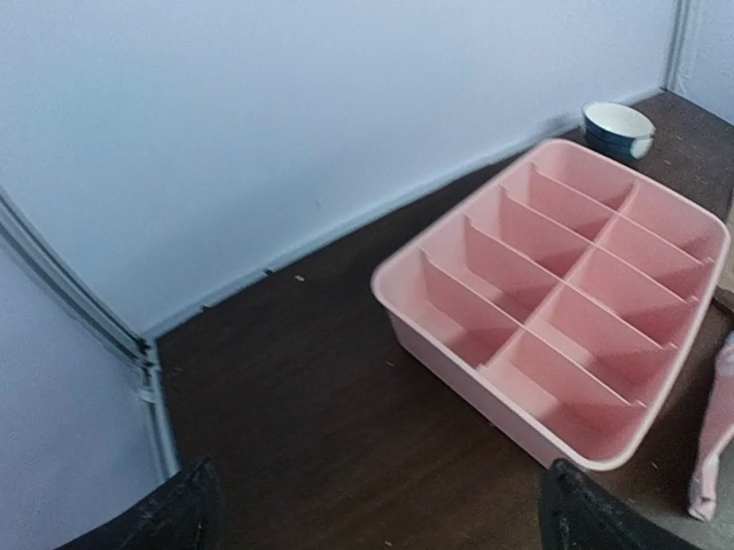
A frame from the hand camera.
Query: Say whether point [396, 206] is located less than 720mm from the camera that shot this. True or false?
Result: True.
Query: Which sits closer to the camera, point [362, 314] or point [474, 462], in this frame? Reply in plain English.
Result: It looks like point [474, 462] is nearer.
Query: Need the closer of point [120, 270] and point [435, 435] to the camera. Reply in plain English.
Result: Point [435, 435] is closer to the camera.
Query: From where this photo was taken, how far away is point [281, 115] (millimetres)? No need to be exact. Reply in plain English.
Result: Maybe 372mm.
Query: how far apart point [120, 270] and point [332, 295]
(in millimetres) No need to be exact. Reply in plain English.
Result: About 254mm, straight-line.
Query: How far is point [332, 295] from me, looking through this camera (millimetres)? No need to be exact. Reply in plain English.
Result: The depth is 423mm.
